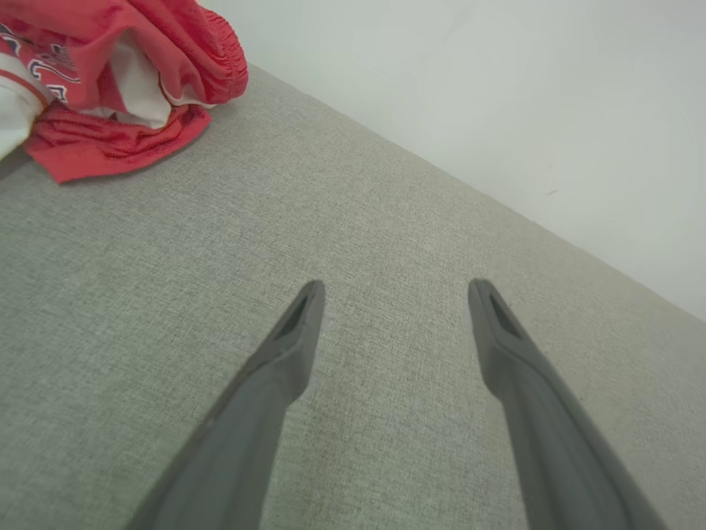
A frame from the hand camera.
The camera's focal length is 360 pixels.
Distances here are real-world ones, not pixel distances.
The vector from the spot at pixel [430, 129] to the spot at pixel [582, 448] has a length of 58.8 cm.
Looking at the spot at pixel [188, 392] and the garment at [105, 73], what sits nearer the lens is the spot at pixel [188, 392].
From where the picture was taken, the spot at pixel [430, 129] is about 57.9 cm away.
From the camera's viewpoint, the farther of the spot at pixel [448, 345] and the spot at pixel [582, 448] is the spot at pixel [448, 345].
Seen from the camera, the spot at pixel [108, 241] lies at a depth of 19.8 cm.
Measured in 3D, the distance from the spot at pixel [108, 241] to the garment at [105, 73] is 8.7 cm.
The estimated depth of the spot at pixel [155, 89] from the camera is 23.0 cm.
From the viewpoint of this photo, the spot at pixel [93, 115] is 21.9 cm away.
